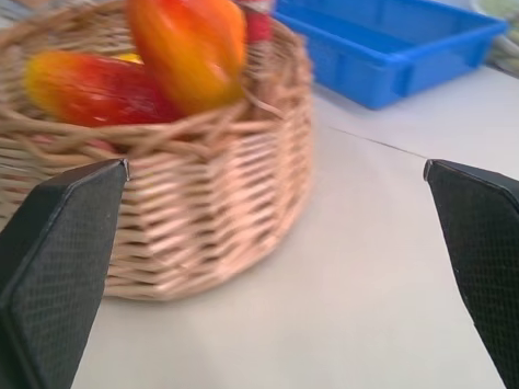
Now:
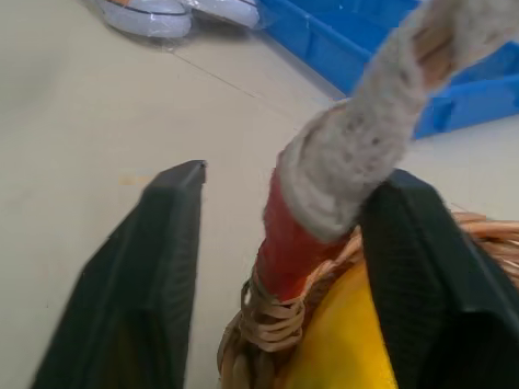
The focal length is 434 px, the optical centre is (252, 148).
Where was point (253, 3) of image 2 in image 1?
hidden
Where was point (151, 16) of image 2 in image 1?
hidden
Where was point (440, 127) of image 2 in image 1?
[403, 94]
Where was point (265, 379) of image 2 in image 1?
moved
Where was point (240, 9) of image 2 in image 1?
hidden
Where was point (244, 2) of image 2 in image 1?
hidden
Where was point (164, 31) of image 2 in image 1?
hidden
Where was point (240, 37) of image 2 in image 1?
hidden
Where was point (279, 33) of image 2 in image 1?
hidden
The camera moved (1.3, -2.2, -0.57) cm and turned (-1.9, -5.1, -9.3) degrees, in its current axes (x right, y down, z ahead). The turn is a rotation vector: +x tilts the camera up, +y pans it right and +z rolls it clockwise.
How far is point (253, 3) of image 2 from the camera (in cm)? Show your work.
In image 1: hidden, so can't triangulate
Estimated depth: about 54.9 cm
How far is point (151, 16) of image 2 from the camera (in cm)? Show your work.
In image 1: hidden, so can't triangulate
Estimated depth: about 50.6 cm
